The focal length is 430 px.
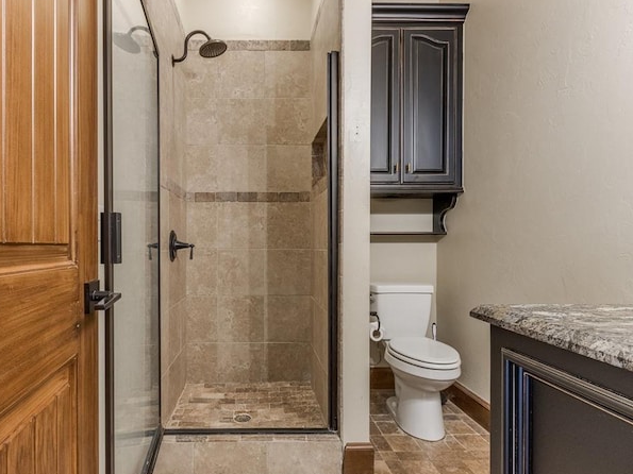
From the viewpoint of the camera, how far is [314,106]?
2.70 m

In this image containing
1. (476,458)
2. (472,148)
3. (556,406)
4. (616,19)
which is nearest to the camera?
(556,406)

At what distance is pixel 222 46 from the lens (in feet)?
7.63

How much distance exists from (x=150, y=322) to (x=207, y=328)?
3.64ft

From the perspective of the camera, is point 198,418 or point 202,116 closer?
point 198,418

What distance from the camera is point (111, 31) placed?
1136 millimetres

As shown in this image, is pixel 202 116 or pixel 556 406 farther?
pixel 202 116

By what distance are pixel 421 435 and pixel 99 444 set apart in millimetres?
1715

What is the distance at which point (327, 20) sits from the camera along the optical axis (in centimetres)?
226

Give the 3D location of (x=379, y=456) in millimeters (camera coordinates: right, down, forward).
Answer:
(301, 1055, 2063)

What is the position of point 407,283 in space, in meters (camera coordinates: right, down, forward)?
(0.62, 0.31, 2.94)

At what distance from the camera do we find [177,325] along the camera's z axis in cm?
244

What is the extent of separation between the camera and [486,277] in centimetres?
244

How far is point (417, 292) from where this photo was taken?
273cm

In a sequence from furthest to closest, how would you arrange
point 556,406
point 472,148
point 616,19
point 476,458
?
point 472,148, point 476,458, point 616,19, point 556,406

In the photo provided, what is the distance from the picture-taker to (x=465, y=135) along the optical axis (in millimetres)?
2712

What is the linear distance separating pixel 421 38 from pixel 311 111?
2.64 ft

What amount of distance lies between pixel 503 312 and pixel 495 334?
3.2 inches

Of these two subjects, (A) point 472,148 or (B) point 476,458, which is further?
(A) point 472,148

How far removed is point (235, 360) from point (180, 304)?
58 cm

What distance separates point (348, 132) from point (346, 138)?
0.10 feet

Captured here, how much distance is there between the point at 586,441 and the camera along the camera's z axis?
72 cm

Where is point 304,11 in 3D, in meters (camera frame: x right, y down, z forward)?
(-0.08, -1.51, 2.91)
